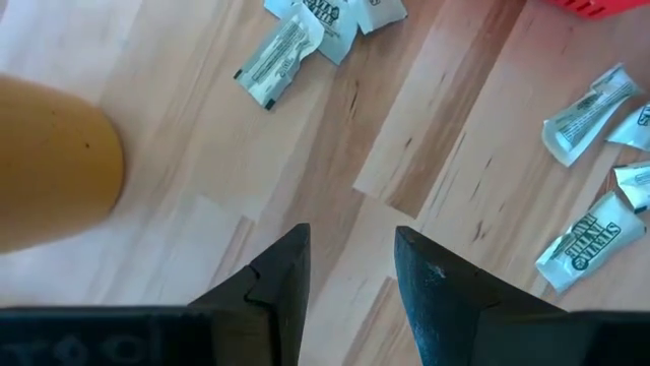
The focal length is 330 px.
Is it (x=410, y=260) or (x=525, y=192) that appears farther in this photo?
(x=525, y=192)

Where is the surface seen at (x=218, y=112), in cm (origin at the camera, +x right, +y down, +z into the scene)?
(-7.0, -4.8, 21.3)

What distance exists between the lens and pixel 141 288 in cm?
22.0

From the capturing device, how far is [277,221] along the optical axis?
0.211 meters

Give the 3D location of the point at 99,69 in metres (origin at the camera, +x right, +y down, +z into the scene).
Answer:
(-0.154, -0.078, 0.219)

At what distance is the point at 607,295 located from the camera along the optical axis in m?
0.193

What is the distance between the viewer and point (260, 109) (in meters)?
0.210

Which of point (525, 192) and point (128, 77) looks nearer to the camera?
point (525, 192)

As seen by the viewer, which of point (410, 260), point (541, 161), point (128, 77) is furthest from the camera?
point (128, 77)

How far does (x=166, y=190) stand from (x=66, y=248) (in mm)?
84

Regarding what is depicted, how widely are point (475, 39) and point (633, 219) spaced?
0.456 ft

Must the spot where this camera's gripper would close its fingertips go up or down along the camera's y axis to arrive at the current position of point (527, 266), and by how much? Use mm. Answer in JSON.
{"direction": "down", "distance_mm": 30}

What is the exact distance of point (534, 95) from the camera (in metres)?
0.195

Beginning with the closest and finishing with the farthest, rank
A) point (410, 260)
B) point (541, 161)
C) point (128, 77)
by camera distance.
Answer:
point (410, 260) < point (541, 161) < point (128, 77)

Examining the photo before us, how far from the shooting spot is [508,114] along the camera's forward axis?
7.73 inches

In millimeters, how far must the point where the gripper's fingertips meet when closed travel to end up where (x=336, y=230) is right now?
99

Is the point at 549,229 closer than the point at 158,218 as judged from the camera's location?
Yes

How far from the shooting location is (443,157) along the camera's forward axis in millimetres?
201

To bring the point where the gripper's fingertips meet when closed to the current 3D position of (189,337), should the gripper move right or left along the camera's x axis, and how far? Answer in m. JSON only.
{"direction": "left", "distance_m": 0.025}

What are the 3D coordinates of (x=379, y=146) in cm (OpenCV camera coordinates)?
(3.2, -2.4, 20.4)

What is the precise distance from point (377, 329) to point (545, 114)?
0.547 ft

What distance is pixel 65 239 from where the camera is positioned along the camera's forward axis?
0.224 metres

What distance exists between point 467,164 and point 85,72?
0.258 metres

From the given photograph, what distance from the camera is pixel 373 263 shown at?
0.206 metres

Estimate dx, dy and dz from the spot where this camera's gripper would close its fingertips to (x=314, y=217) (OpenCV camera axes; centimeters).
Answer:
(-1.8, 0.1, 9.9)

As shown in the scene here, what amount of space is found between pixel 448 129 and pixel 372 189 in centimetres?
5.9

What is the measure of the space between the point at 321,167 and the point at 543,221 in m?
0.138
